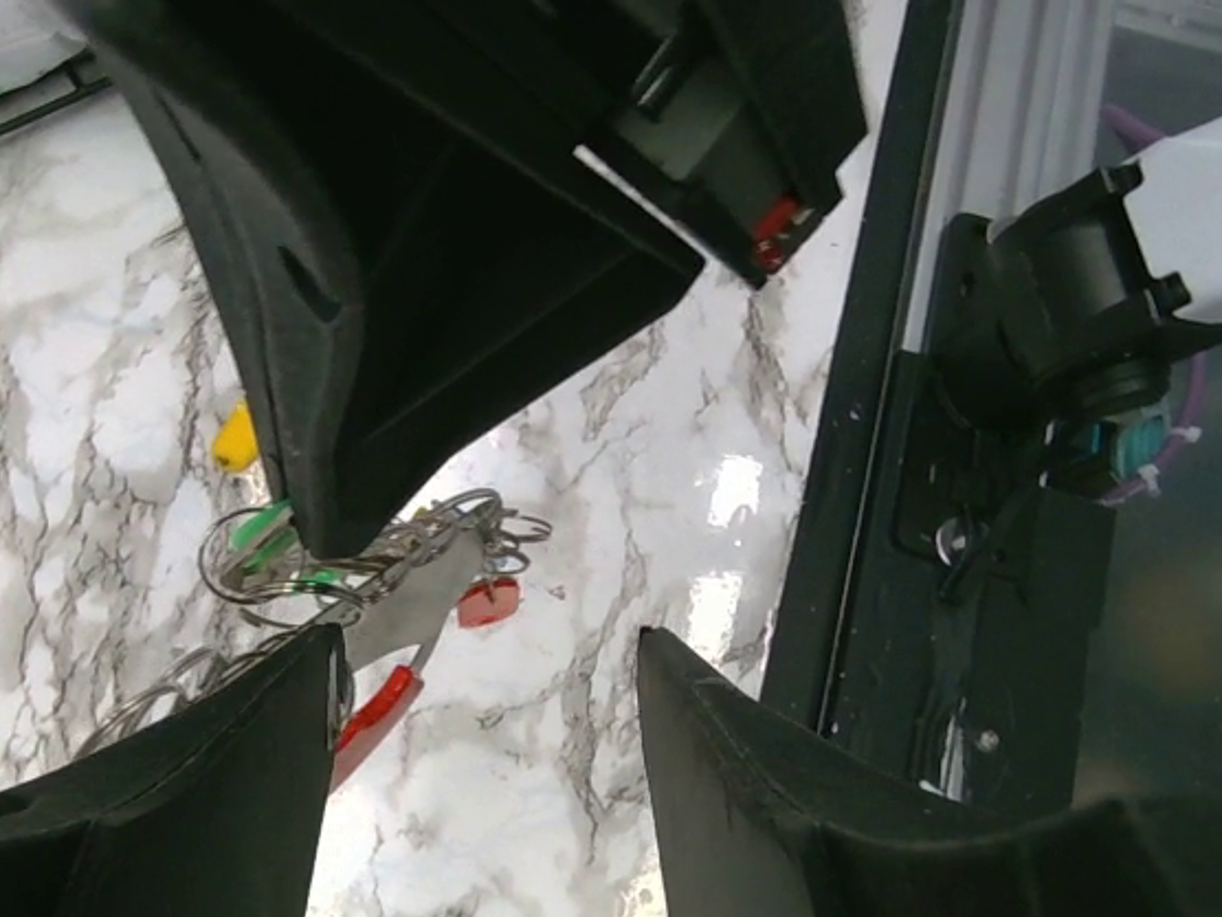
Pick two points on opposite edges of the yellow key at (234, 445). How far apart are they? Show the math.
Physical size: about 2.8 cm
Endpoints: (227, 418), (241, 471)
Apparent size = sqrt((241 - 227)^2 + (471 - 418)^2) = 55 px
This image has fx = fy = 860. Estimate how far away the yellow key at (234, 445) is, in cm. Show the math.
Distance = focal length * physical size / apparent size = 860 * 2.8 / 55 = 43.8 cm
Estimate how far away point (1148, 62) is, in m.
0.514
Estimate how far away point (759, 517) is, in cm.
43.8
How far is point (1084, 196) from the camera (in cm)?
32.2
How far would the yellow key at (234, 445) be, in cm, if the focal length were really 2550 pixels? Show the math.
Distance = focal length * physical size / apparent size = 2550 * 2.8 / 55 = 129.8 cm
